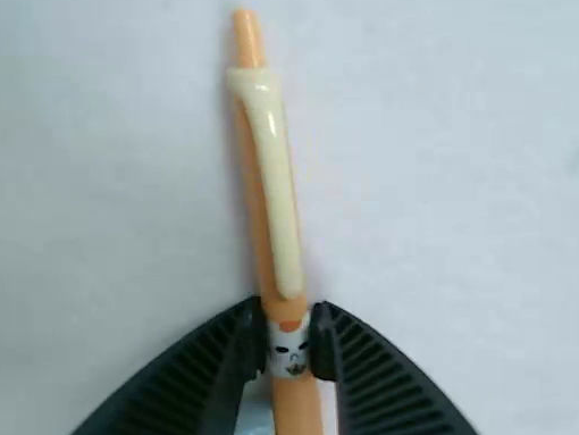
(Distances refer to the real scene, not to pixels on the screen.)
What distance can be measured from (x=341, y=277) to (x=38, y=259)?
79 millimetres

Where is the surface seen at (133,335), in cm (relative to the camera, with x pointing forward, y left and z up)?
(13.6, 4.1, -3.1)

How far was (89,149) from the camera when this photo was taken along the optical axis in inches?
4.87

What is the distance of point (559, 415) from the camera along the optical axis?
165mm

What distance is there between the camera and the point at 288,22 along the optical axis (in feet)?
0.413

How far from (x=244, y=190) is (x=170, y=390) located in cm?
5.4

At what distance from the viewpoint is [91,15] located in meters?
0.118

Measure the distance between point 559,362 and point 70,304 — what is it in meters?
0.147

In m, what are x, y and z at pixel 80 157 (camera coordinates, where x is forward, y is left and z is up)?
(0.124, 0.050, 0.014)

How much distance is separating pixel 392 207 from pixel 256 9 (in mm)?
61

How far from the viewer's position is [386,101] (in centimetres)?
13.4

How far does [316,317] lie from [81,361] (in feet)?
0.209

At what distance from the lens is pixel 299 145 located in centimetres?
13.3

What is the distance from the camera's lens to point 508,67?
137 mm

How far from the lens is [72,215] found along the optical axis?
12.7cm

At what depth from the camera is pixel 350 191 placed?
0.138 metres

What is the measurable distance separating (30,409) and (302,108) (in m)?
0.108

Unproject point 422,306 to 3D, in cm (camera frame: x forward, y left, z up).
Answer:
(14.9, -3.9, -2.6)
